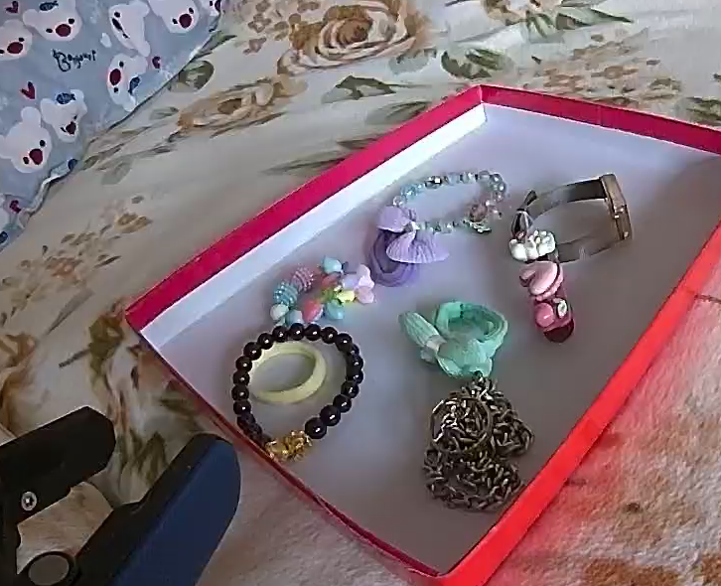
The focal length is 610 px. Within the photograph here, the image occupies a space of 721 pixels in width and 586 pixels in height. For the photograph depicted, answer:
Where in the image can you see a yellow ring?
(291, 374)

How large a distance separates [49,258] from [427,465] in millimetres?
435

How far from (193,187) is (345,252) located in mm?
219

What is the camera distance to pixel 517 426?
209 millimetres

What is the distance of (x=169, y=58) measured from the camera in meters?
0.745

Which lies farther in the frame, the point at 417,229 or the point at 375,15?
the point at 375,15

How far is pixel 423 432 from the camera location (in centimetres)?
22.6

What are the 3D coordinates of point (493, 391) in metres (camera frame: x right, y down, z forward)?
(0.049, 0.038, 0.224)

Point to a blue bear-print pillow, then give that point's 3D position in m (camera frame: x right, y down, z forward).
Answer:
(22, 75), at (-0.393, -0.229, 0.582)

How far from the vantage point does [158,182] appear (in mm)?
534

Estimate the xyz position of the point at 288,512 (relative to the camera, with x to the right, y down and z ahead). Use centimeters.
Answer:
(-2.9, 8.1, 21.6)

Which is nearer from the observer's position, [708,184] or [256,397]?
[256,397]

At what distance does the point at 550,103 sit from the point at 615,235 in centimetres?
14.4

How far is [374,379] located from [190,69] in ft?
2.145

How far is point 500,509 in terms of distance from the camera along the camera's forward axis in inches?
7.49

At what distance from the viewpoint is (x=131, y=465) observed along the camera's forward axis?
0.280 metres

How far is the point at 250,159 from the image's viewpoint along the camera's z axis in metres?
0.493

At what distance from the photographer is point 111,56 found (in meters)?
0.671

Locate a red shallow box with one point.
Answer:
(664, 315)

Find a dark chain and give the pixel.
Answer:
(474, 444)

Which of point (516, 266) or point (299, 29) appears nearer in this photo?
point (516, 266)
